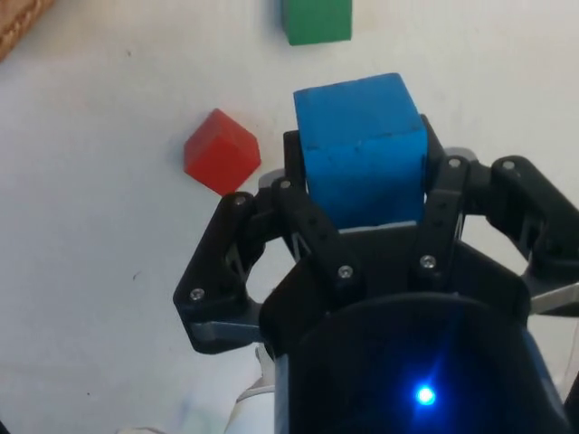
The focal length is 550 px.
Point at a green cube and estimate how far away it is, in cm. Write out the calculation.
Position in the image: (312, 22)
Edges: (283, 22), (351, 22)
Apparent size = 351 − 283 = 68 px
True size ≈ 5.1 cm
Distance = focal length × true size ÷ apparent size = 550 × 5.1 ÷ 68 = 41.2 cm
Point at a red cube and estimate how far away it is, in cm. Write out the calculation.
Position in the image: (222, 151)
Edges: (193, 134), (249, 176)
Apparent size = √((249 − 193)² + (176 − 134)²) = 70 px
True size ≈ 6.5 cm
Distance = focal length × true size ÷ apparent size = 550 × 6.5 ÷ 70 = 51.1 cm
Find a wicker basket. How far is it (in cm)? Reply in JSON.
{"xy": [16, 22], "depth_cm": 37.1}
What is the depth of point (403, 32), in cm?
47.9
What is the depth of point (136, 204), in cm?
54.8
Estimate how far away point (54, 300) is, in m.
0.609
